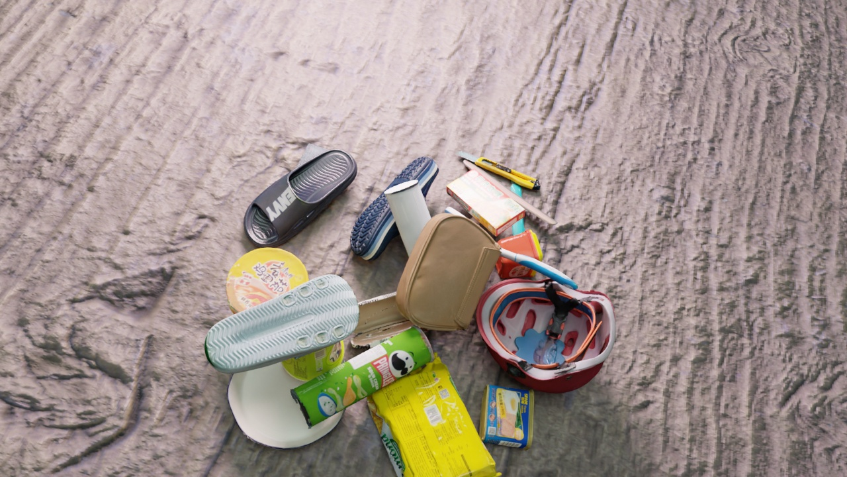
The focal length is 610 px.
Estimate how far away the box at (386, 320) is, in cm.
110.9
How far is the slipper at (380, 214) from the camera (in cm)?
121.0
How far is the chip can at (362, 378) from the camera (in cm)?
101.2
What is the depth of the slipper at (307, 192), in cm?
119.0
